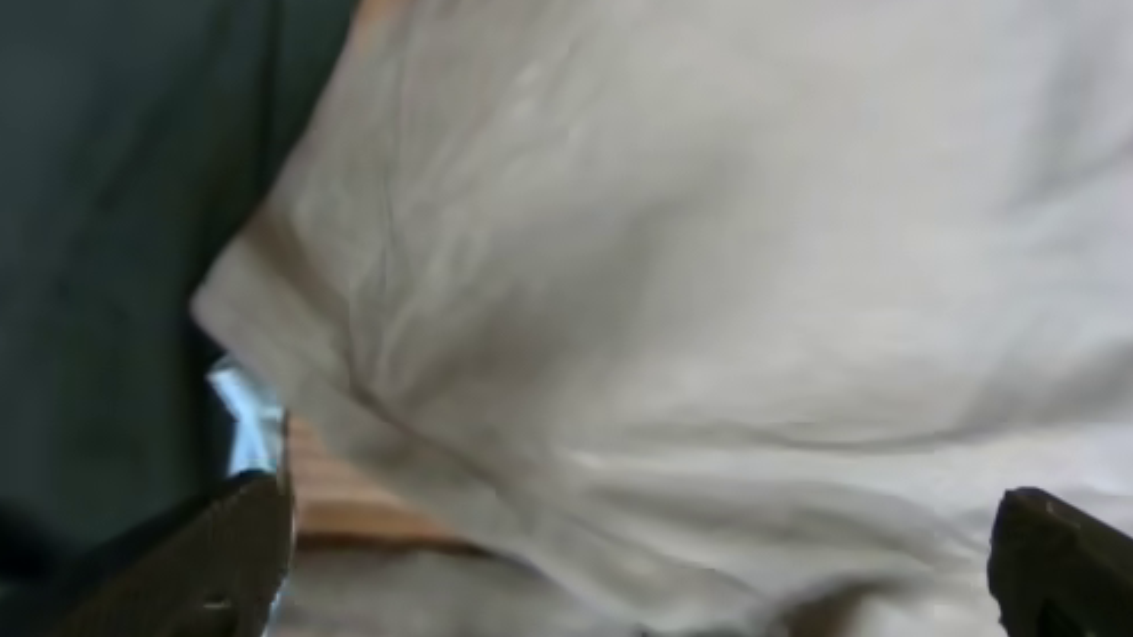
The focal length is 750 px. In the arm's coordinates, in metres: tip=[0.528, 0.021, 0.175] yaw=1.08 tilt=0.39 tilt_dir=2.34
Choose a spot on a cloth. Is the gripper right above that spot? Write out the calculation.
Cloth: pixel (812, 222)
Spot straight below the gripper: (580, 303)
Offset right in the picture ~ 0.085 m
Offset up in the picture ~ 0.030 m
Picture right, in the arm's axes = (cos(yaw), sin(yaw)) = (cos(1.08), sin(1.08)) = (0.471, 0.882)
Picture up, in the arm's axes = (-sin(yaw), cos(yaw)) = (-0.882, 0.471)
Move = offset right * picture right + offset up * picture up = 0.085 * (0.471, 0.882) + 0.030 * (-0.882, 0.471) = (0.014, 0.089) m
Target = tip + move = (0.528, 0.021) + (0.014, 0.089) = (0.542, 0.110) m
Distance to move = sqrt(0.014**2 + 0.089**2) = 0.090 m
Lined up (within 0.02 m)? 0.090 >= 0.02, so no
